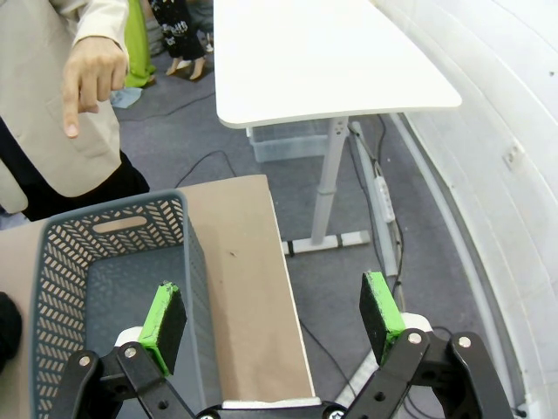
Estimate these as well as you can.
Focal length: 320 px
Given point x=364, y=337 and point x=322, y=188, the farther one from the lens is point x=364, y=337.
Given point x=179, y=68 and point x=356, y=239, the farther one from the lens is point x=179, y=68.
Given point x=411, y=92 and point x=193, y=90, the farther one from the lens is point x=193, y=90.
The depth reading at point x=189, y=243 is 0.34 m.
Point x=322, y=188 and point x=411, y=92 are 0.46 m apart.
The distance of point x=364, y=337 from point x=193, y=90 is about 1.88 m.
